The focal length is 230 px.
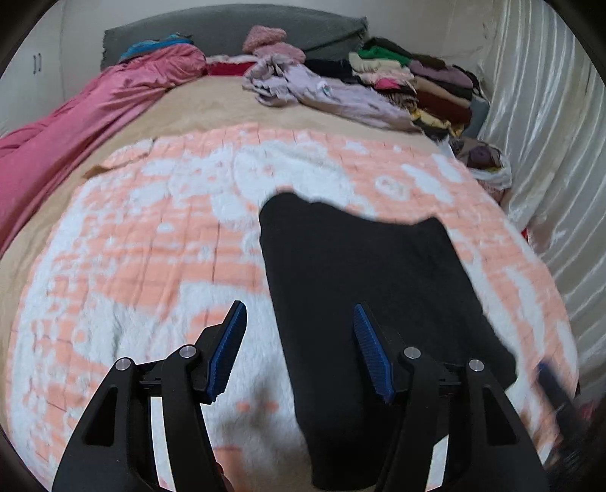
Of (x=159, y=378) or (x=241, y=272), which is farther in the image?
(x=241, y=272)

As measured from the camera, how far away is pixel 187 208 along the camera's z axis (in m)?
0.274

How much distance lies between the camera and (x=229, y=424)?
13.4 centimetres

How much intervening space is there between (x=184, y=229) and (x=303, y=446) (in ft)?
0.824

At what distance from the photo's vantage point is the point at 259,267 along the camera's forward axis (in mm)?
232

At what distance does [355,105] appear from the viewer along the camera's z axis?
2.062ft

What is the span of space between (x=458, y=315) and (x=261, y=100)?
2.516ft

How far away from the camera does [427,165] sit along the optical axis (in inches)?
19.56

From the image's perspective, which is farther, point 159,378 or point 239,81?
point 239,81

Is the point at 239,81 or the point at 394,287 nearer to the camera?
the point at 394,287

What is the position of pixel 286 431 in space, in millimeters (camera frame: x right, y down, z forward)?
(-11, 139, 137)

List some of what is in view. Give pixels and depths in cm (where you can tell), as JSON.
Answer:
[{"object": "shiny white curtain", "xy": [549, 151]}, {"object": "pink quilt", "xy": [76, 125]}, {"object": "lilac garment", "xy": [322, 95], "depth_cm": 65.1}, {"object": "orange-and-white blanket", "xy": [152, 265], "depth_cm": 20.7}, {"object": "black garment", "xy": [364, 273], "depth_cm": 18.4}]

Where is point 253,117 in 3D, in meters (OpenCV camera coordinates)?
(-0.128, -0.355, 0.544)

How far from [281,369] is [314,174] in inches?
11.50

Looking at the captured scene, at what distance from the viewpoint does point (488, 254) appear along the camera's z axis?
304mm

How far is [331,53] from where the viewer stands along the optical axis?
1302 millimetres

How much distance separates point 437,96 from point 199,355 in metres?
1.817

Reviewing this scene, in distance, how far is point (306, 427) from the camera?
0.371 ft
